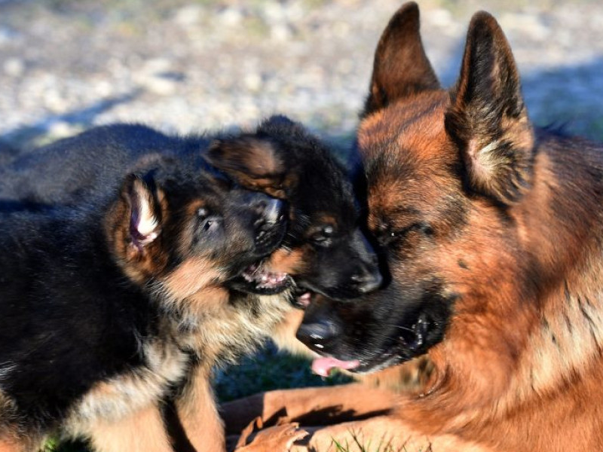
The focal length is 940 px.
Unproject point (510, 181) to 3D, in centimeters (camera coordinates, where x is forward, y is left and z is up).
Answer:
(338, -76, 16)

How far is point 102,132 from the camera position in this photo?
214 inches

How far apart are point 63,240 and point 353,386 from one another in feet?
4.84

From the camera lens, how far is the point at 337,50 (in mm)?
11500

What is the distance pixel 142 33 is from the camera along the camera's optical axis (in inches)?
464

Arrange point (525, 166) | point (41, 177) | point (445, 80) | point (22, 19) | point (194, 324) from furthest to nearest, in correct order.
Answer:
point (22, 19)
point (445, 80)
point (41, 177)
point (194, 324)
point (525, 166)

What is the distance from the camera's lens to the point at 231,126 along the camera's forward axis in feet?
27.1

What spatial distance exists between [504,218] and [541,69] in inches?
308

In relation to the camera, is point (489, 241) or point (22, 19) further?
point (22, 19)

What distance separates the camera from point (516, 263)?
342 cm

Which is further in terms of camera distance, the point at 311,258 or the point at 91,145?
the point at 91,145

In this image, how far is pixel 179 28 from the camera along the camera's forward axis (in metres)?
12.0

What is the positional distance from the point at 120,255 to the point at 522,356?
1.68 m

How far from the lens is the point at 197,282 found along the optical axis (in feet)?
13.0

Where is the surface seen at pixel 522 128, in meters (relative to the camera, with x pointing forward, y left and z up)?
(3.31, -0.79, 0.35)

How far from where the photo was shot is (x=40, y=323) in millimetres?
3749

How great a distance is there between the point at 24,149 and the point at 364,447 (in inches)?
149

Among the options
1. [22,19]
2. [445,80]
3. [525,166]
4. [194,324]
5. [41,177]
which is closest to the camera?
[525,166]

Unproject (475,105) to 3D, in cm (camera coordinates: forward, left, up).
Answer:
(324, -60, 42)

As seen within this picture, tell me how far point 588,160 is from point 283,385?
2.16 m

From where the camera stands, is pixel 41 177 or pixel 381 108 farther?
pixel 41 177

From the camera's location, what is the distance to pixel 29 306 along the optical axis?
12.4 ft

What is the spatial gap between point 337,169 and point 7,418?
1.60 meters
